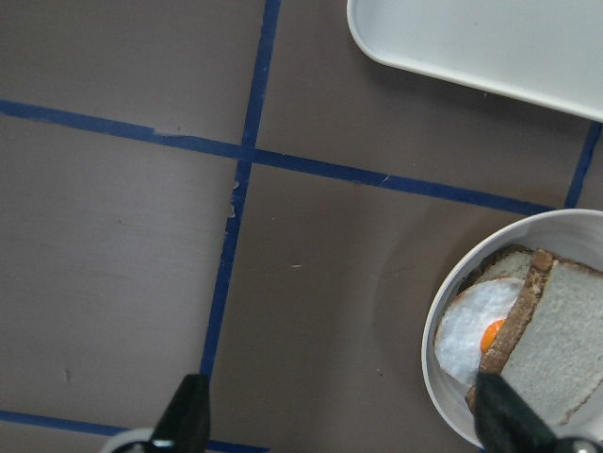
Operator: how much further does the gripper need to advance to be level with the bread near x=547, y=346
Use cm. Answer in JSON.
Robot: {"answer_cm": 13.2}
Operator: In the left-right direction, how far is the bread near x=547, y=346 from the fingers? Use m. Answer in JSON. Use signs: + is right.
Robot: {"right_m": 0.153}
